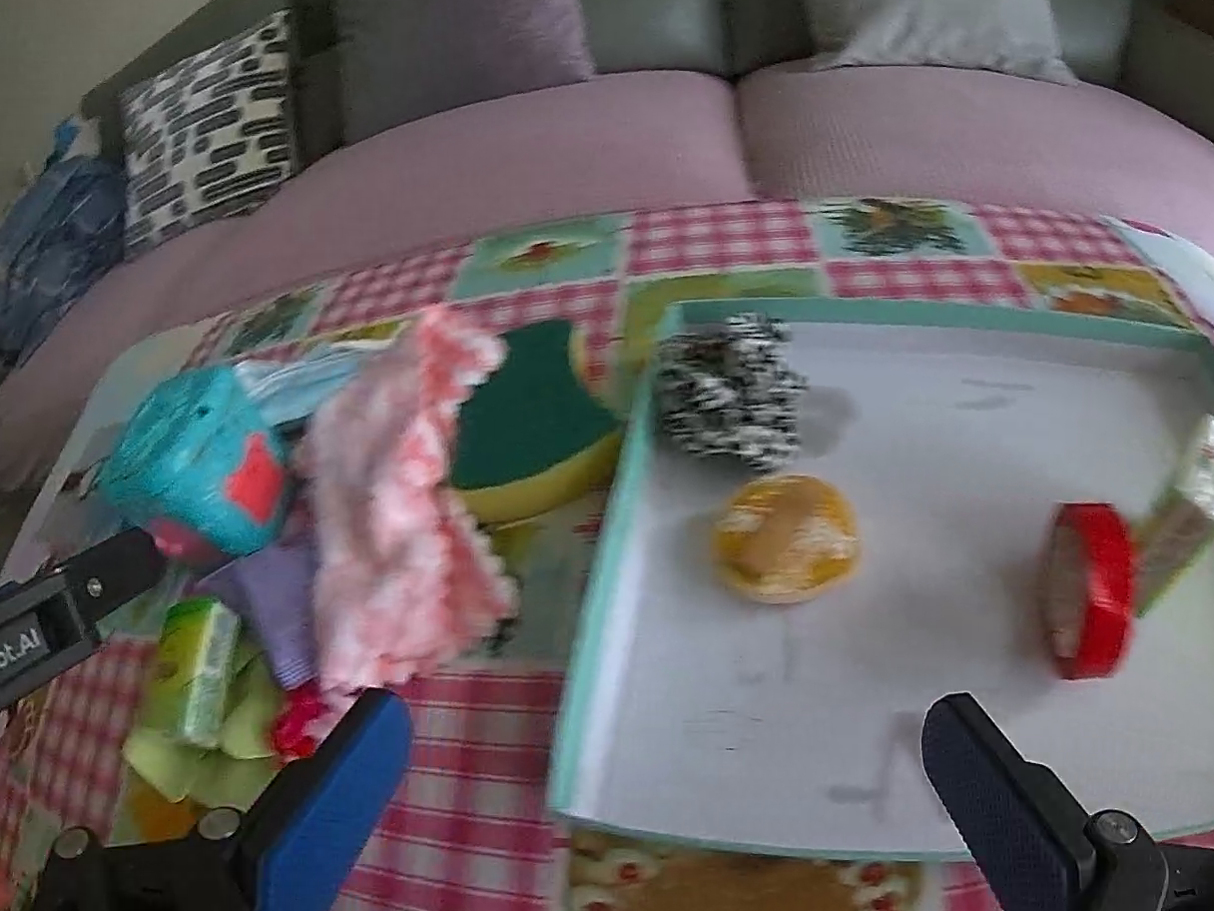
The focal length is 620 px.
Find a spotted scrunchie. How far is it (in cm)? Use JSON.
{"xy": [732, 405], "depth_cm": 23.4}
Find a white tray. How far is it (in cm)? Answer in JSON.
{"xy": [951, 450], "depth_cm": 23.7}
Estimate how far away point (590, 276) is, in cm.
36.4
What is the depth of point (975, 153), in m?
0.437
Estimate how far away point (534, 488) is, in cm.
24.3
